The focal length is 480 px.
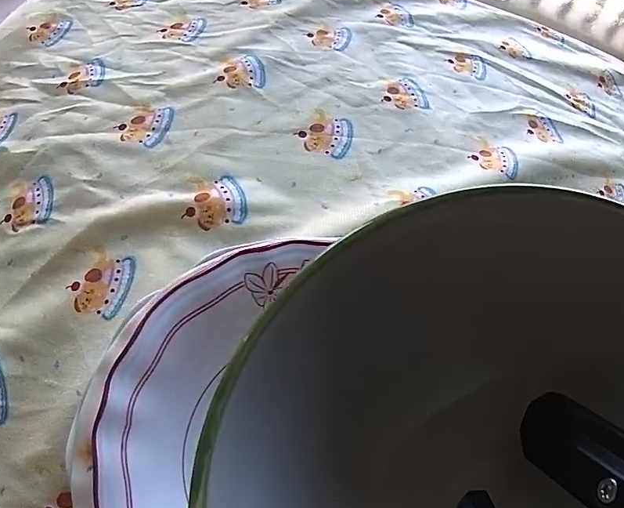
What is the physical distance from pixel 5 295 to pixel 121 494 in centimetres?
14.3

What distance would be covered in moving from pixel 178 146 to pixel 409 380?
22.7cm

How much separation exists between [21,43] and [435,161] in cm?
33.5

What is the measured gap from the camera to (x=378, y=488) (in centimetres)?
10.4

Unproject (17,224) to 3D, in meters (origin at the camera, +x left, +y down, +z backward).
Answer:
(0.172, -0.027, -0.247)

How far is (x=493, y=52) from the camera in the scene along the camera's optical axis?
39.3 centimetres

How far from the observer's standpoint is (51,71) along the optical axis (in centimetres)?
30.9

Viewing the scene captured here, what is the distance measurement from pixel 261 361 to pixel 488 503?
0.07 metres

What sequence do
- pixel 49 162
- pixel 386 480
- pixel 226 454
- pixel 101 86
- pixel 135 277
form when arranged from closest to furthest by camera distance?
pixel 226 454 → pixel 386 480 → pixel 135 277 → pixel 49 162 → pixel 101 86

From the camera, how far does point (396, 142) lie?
31.0cm

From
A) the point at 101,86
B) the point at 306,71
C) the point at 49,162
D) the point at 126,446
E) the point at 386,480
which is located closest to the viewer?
the point at 386,480

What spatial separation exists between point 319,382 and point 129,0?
406mm

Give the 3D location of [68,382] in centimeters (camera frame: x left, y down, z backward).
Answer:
(12.0, 5.6, -20.8)

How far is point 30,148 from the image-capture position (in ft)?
0.89

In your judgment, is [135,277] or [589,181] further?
[589,181]

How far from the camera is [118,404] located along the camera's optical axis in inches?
6.28

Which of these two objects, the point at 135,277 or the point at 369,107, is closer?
the point at 135,277

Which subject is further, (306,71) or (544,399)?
(306,71)

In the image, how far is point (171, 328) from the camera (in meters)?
0.18

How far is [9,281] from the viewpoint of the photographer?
0.752 ft

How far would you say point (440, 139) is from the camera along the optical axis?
1.044 feet

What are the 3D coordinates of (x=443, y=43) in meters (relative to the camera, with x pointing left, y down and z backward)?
(-0.107, -0.189, -0.383)

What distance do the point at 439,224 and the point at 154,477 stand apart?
13.5 cm
